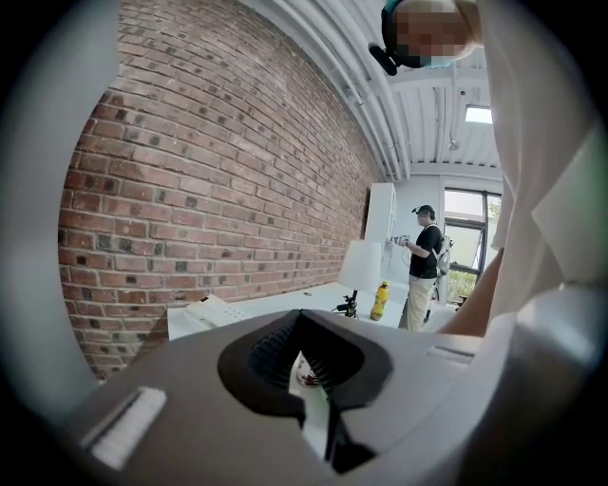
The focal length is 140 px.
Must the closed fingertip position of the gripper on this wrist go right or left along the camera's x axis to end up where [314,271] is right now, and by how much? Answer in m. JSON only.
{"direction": "right", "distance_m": 0.089}

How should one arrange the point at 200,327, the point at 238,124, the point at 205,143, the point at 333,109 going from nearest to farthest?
the point at 200,327
the point at 205,143
the point at 238,124
the point at 333,109

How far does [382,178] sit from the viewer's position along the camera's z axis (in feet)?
8.10

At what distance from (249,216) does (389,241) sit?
6.168ft

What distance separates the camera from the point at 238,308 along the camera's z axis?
561 millimetres

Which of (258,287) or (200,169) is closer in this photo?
(200,169)

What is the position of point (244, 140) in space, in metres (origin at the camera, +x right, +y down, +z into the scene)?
(-0.251, -0.437, 0.528)

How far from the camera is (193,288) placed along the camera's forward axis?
469 mm

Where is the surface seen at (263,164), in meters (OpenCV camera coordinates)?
(-0.183, -0.362, 0.622)

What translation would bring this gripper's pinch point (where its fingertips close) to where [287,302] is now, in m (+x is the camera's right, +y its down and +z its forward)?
(-0.088, 0.279, 0.623)

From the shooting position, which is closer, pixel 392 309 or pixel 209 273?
pixel 209 273

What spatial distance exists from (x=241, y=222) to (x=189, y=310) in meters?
0.39

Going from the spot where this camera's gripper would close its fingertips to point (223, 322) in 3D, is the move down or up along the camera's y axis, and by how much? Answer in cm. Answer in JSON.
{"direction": "down", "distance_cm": 18.9}

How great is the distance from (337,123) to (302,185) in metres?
0.81

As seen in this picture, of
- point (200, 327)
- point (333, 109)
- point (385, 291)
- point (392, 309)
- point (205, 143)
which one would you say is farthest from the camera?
point (333, 109)

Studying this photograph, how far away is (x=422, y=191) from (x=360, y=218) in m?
2.06

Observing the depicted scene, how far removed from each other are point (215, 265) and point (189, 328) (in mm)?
259

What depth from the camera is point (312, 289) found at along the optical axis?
3.291 ft

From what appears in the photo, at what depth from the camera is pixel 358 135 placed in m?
1.43

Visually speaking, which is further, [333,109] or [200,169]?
[333,109]

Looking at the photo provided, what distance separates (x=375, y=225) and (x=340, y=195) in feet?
2.45

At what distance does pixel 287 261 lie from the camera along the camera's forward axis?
84.3cm

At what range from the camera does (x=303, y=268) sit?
97.2cm

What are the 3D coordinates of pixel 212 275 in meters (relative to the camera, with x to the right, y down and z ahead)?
(-0.368, 0.144, 0.524)

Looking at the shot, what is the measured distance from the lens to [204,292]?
50.5 centimetres

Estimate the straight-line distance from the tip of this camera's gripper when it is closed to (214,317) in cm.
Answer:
40.5

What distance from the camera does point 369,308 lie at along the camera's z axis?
2.682 ft
